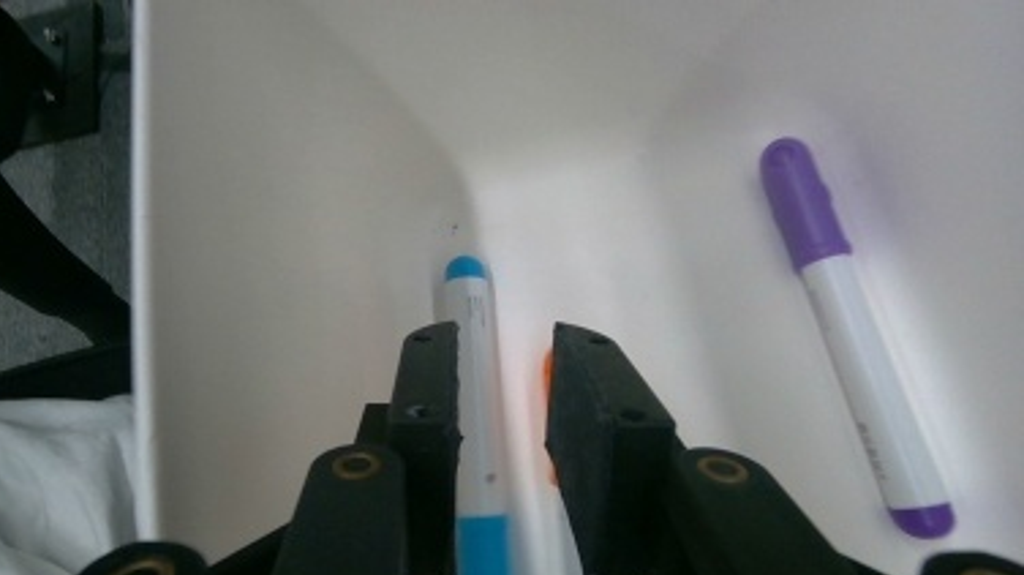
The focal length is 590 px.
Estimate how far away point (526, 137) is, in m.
0.211
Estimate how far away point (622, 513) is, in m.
0.074
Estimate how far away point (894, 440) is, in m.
0.175
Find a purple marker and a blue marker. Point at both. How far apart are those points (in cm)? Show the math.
Purple marker: at (905, 470), depth ≈ 17.3 cm
Blue marker: at (480, 497), depth ≈ 18.8 cm
Difference in the image plane ≈ 12.5 cm
Depth difference = 18.8 - 17.3 = 1.5 cm
Total distance = √(difference in the image plane² + depth difference²) = √(12.5² + 1.5²) = 12.6 cm
